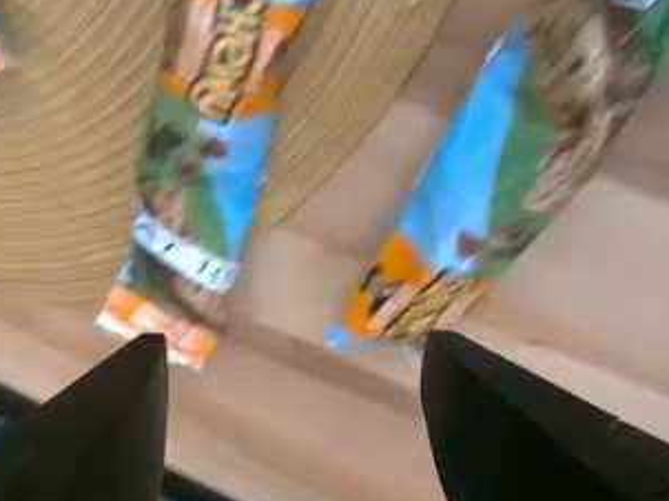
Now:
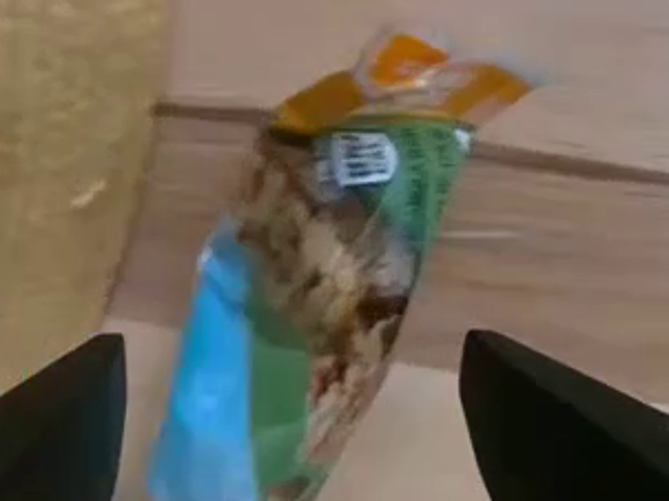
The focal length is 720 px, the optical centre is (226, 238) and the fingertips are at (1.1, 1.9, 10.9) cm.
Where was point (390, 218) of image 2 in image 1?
[643, 35]
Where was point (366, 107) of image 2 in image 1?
out of view
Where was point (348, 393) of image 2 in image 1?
[575, 161]
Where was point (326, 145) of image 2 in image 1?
out of view
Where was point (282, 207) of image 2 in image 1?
[568, 9]
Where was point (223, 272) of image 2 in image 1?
[506, 60]
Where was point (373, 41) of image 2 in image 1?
out of view
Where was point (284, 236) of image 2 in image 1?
[564, 31]
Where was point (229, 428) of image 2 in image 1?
[477, 180]
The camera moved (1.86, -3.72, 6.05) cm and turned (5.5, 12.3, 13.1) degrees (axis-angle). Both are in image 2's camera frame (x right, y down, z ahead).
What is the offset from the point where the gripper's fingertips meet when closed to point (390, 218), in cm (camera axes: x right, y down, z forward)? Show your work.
Same point in image 1: (643, 35)
Lens distortion: small
Without the rotation = (643, 35) rotated by (-5.5, -12.3, -13.1) degrees = (409, 59)
Disparity in y = 59 - 218 = -159 px
Pixels from centre = 59 - 238 = -179 px
Depth = (focal length · move down - pixels from centre · move ahead) / disparity = (720 · (-3.72) - (-179) · 6.05) / (-159) = (-2678.4 - (-1082.95)) / (-159) = -1595.45 / (-159) = 10.0 cm
Right of the camera = (x - centre x) · depth / focal length = (390 - 226) · 10.0 / 720 = 2.3 cm
Down from the camera = (y - centre y) · depth / focal length = (218 - 238) · 10.0 / 720 = -0.3 cm
Offset = (right, down, depth) - fingertips = (2.3, -0.3, 10.0) - (1.1, 1.9, 10.9) = (1.2, -2.2, -0.9) cm
Is that point where the fingertips would close? no
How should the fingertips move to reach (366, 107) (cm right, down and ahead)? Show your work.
Same point in image 1: out of view, so can't triangulate
Depth by eye ≈ 10.0 cm
Right of the camera = (x - centre x) · depth / focal length = (366 - 226) · 10.0 / 720 = 1.9 cm
Down from the camera = (y - centre y) · depth / focal length = (107 - 238) · 10.0 / 720 = -1.8 cm
Offset = (right, down, depth) - fingertips = (1.9, -1.8, 10.0) - (1.1, 1.9, 10.9) = (0.8, -3.7, -0.9) cm
Is that point where the fingertips would close? no
